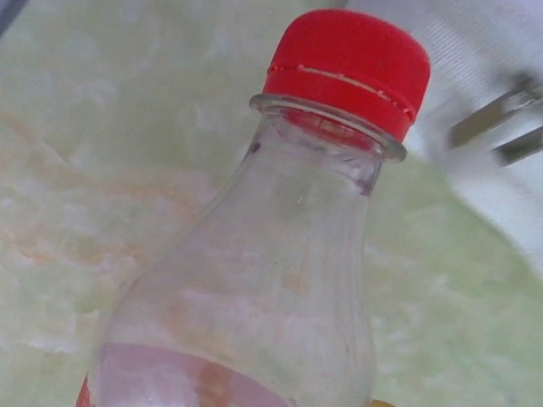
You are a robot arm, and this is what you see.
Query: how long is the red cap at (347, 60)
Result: around 0.029 m
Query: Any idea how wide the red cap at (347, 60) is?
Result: around 0.017 m
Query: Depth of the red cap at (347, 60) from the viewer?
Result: around 0.078 m
